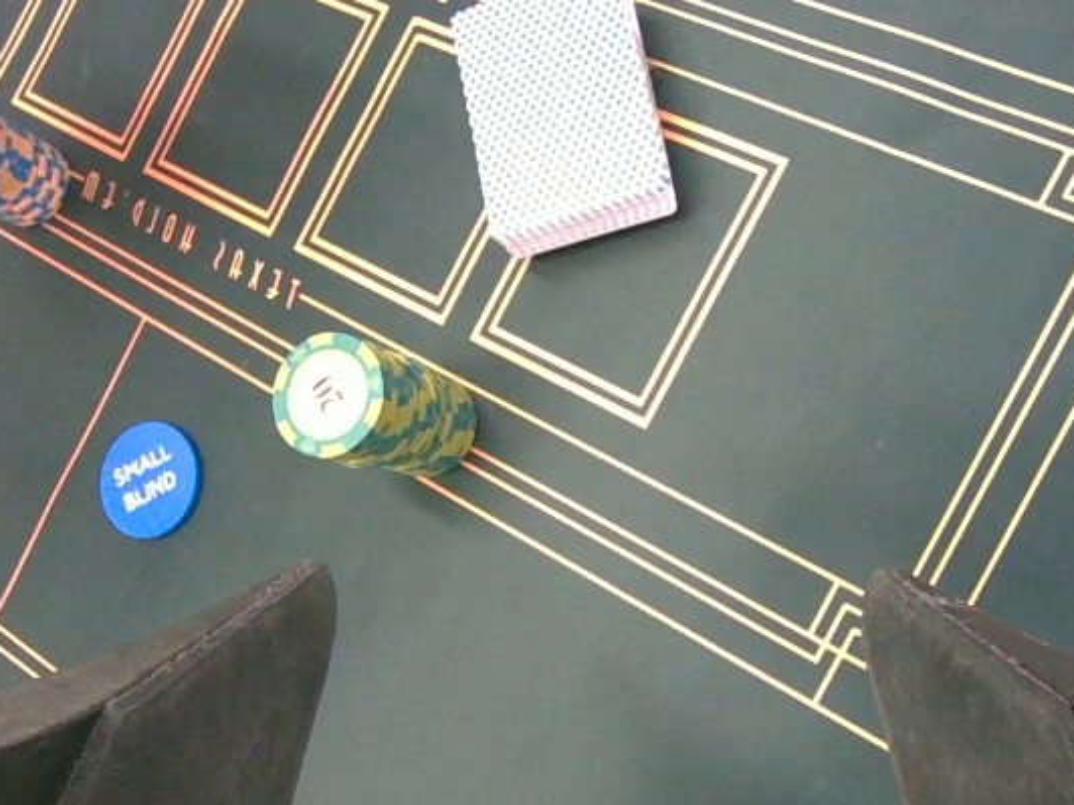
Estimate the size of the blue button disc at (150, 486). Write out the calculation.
Physical size ≈ 4.8 cm
Edge pixels: (150, 422), (150, 537)
Size in pixels = 537 − 422 = 115 px
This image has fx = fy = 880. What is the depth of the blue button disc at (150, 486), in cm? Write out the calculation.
Depth = focal length × physical size / size in pixels = 880 × 4.8 / 115 = 36.7 cm
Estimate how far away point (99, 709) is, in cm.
8.5
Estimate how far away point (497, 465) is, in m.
0.326
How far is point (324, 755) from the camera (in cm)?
33.2
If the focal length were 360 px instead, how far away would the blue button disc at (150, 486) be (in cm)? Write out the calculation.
Depth = focal length × physical size / size in pixels = 360 × 4.8 / 115 = 15.0 cm
